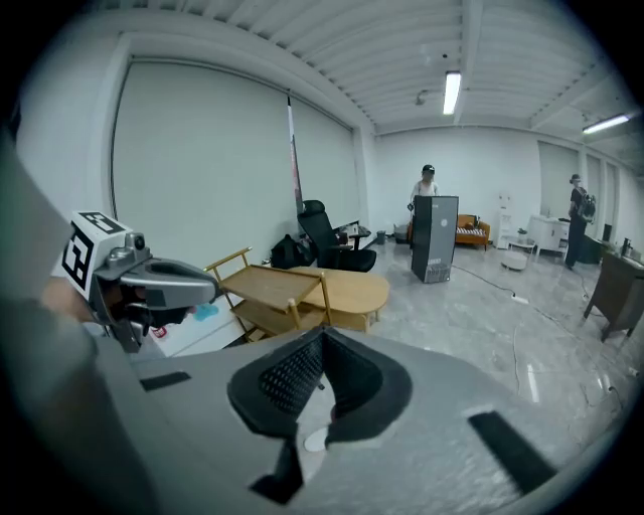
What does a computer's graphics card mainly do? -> It processes and produces the images shown on the screen.
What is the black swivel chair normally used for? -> Sitting at a desk
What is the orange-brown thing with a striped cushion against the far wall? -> It looks like a small sofa.
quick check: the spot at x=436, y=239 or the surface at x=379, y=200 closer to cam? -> The spot at x=436, y=239, it seems.
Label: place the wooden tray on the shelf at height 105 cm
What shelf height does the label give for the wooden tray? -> The label gives a height of 105 cm.
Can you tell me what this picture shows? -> It is a wide fisheye view of a bright, white-walled room with a shiny floor, showing gripper hardware up close, wooden tables, a black office chair, a tall dark cabinet-like box and a person standing behind it.
